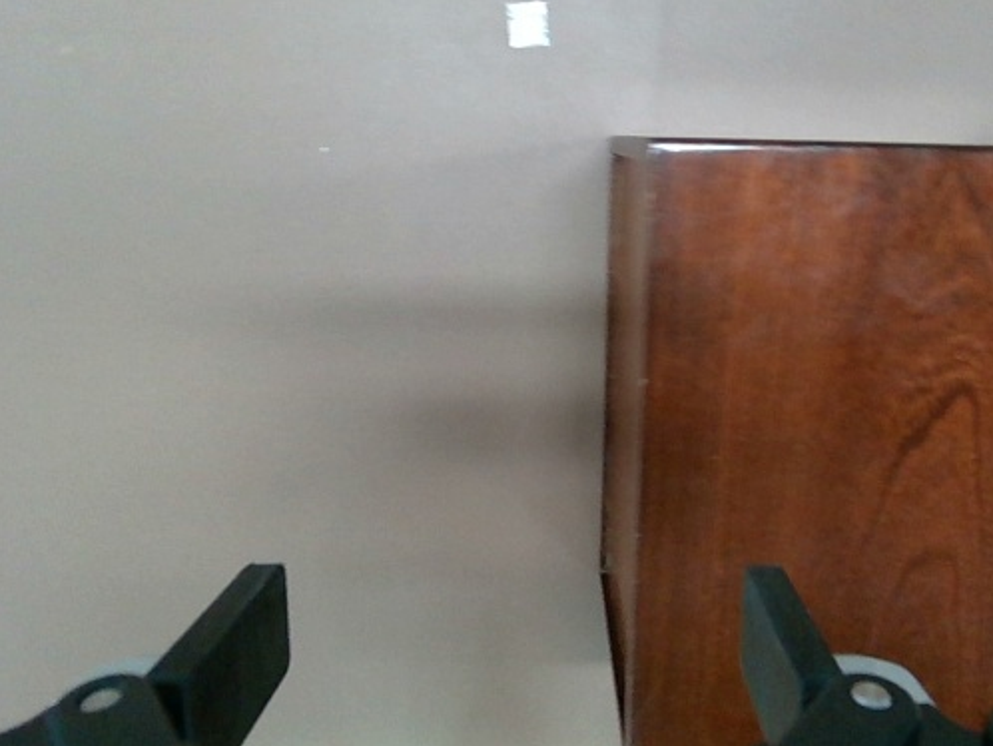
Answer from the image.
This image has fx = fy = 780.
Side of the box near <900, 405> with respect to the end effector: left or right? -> right
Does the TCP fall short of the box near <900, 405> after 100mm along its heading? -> yep
